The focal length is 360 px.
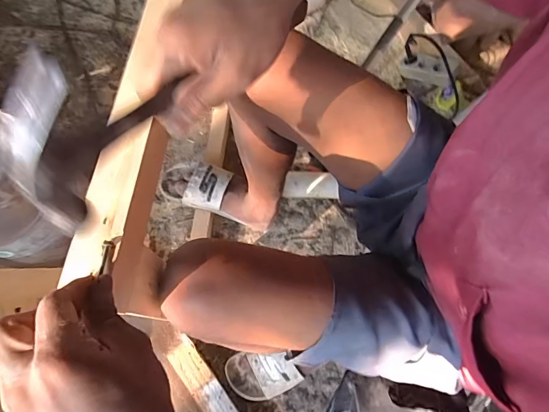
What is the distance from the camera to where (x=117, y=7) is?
110.4 centimetres

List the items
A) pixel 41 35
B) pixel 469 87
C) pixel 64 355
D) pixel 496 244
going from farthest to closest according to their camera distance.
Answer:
pixel 41 35, pixel 469 87, pixel 496 244, pixel 64 355

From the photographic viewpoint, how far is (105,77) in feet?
3.321

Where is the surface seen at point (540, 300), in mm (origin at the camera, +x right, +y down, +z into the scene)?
(168, 60, 227)

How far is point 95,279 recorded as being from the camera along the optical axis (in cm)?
25.1

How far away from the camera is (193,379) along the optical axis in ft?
2.301

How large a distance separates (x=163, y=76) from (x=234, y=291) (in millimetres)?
225

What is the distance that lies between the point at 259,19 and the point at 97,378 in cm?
23.1

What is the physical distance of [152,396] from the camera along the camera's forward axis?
0.212 metres

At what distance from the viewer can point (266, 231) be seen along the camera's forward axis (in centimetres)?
85.3

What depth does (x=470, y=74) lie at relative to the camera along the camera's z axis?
938 millimetres

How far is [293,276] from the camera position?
402 mm

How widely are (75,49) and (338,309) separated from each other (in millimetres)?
1075

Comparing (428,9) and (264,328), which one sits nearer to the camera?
(264,328)

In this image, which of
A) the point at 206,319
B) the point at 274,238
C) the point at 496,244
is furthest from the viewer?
the point at 274,238

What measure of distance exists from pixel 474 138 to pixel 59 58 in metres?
1.134

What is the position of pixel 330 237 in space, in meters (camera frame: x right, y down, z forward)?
(0.132, 0.076, 0.855)

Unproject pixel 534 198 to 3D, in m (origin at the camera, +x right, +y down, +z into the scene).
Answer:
(0.166, -0.005, 0.230)

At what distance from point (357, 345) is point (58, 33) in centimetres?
118.3

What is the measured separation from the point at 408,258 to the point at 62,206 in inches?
15.91

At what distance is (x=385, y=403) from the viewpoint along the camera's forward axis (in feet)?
1.802

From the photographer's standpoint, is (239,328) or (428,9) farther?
(428,9)
